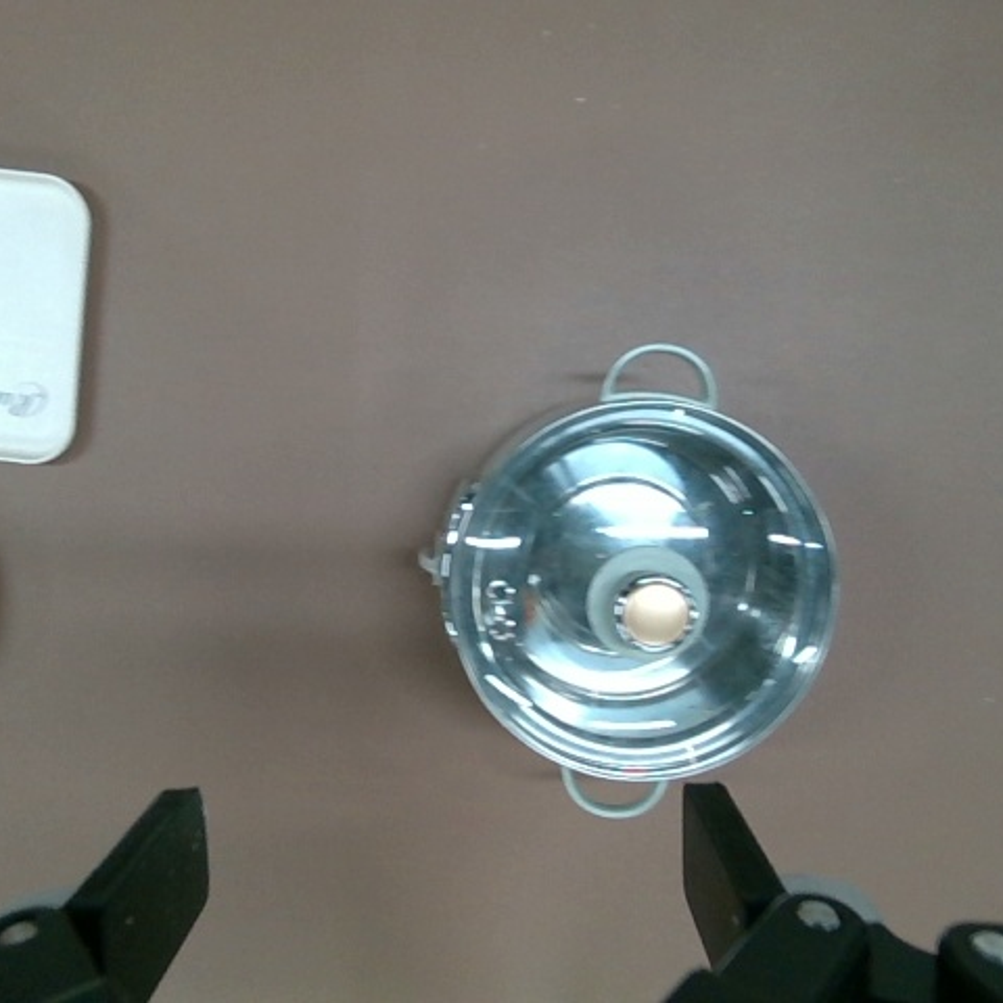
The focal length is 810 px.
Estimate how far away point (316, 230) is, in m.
0.617
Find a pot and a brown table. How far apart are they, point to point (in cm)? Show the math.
Pot: pixel (650, 615), depth ≈ 45.2 cm
Brown table: pixel (452, 207), depth ≈ 61.4 cm
Difference in the image plane ≈ 31.2 cm
Depth difference = 61.4 - 45.2 = 16.2 cm
Total distance = sqrt(difference in the image plane^2 + depth difference^2) = sqrt(31.2^2 + 16.2^2) = 35.2 cm
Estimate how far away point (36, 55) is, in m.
0.608
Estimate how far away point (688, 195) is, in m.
0.611
